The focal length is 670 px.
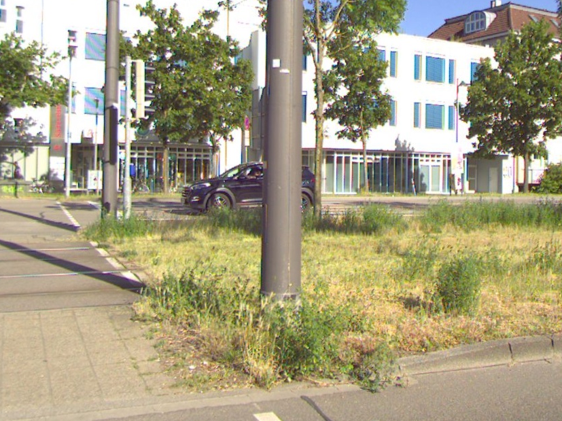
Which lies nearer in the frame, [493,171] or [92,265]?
[92,265]

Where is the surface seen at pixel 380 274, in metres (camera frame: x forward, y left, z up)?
(7.67, -1.14, -0.70)

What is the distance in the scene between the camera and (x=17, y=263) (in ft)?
30.3

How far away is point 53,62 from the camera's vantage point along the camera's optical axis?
4037 cm

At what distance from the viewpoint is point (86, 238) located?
41.0ft

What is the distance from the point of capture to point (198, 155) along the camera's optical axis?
150 feet

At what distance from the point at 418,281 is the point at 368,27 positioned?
960cm

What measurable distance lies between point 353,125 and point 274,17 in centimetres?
3125

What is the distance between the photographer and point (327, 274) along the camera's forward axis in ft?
26.6

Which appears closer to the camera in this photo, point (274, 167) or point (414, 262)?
point (274, 167)

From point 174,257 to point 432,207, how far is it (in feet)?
25.9

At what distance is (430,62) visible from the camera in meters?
48.1

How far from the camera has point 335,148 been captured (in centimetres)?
5461

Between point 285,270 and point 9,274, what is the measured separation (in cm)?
442

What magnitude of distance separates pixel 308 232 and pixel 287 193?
27.6ft

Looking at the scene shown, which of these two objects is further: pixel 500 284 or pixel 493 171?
pixel 493 171

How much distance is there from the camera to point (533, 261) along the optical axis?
28.0ft

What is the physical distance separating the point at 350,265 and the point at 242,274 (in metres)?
1.34

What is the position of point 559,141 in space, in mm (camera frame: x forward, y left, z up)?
(57762, -24426, 5784)

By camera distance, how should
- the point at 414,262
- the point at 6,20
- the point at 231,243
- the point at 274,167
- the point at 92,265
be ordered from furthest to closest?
the point at 6,20 → the point at 231,243 → the point at 92,265 → the point at 414,262 → the point at 274,167

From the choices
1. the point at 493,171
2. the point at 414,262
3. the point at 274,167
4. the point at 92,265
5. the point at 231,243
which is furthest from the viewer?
the point at 493,171

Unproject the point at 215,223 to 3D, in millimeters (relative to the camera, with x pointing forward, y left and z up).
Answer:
(13666, 1317, -241)

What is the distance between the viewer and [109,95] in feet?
46.9
